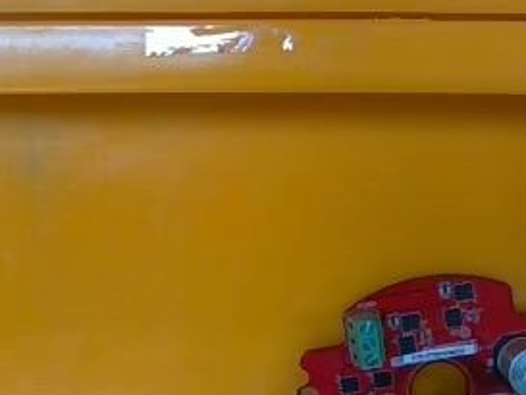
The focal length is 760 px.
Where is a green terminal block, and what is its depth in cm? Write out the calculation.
Position in the image: (365, 334)
Endpoints: (362, 313), (368, 369)
Size in the image = √((368 − 362)² + (369 − 313)²) = 56 px
Actual size ≈ 1.8 cm
Distance = focal length × actual size / size in the image = 760 × 1.8 / 56 = 24.4 cm
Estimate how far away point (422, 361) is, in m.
0.244
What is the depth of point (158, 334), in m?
0.248
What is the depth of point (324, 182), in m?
0.232
